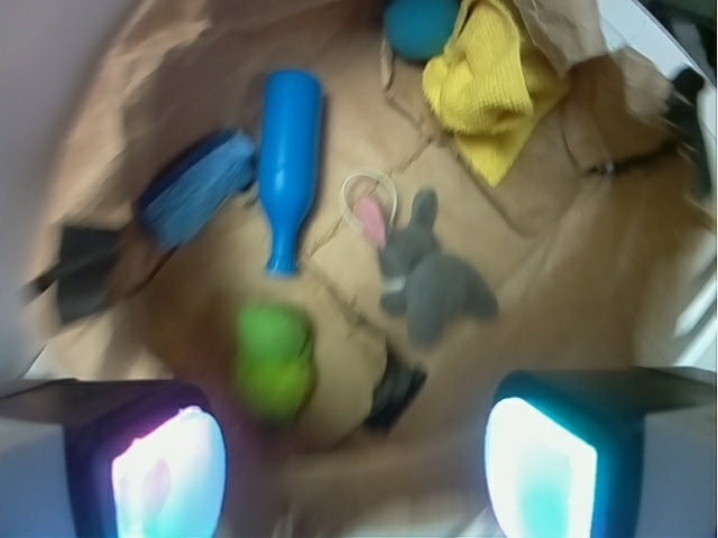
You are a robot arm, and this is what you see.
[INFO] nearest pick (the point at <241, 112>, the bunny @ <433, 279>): the bunny @ <433, 279>
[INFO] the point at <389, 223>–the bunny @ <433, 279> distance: 56 mm
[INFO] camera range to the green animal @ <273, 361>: 197 mm
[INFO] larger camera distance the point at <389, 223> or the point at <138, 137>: the point at <389, 223>
